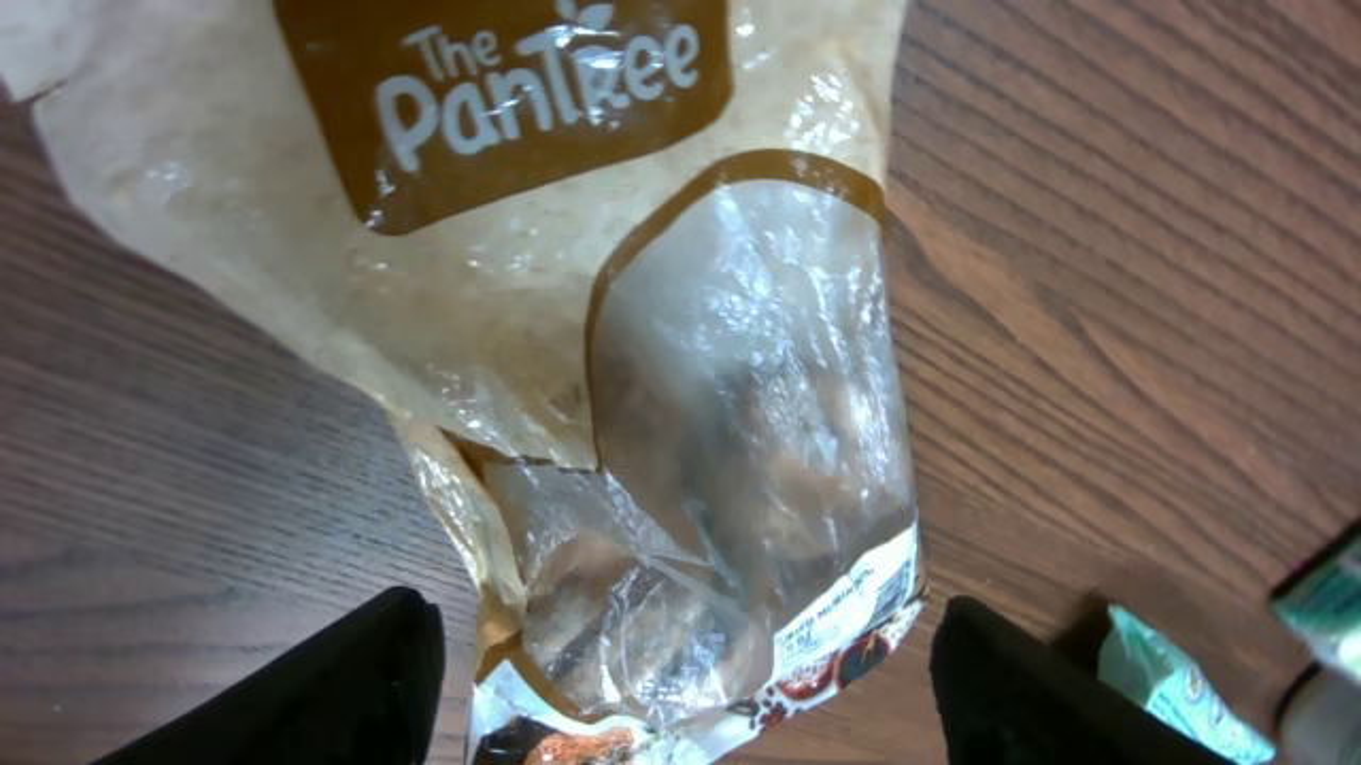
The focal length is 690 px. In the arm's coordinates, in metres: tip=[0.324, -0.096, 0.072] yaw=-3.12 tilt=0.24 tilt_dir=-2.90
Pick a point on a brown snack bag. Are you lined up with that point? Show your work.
Brown snack bag: pixel (526, 200)
Where the gripper would land: (626, 467)
Gap right in the image ≈ -0.015 m
Gap up in the image ≈ 0.051 m
Image right, in the arm's axes = (cos(yaw), sin(yaw)) = (cos(-3.12), sin(-3.12)) = (-1.000, -0.022)
Image up, in the arm's axes = (-sin(yaw), cos(yaw)) = (0.022, -1.000)
Move = gap right × image right + gap up × image up = -0.015 × (-1.000, -0.022) + 0.051 × (0.022, -1.000) = (0.016, -0.051) m
Target = tip + move = (0.324, -0.096) + (0.016, -0.051) = (0.340, -0.147) m
Distance to move = √(0.016² + (-0.051)²) = 0.053 m
Lined up (within 0.02 m)? 0.053 ≥ 0.02, so no
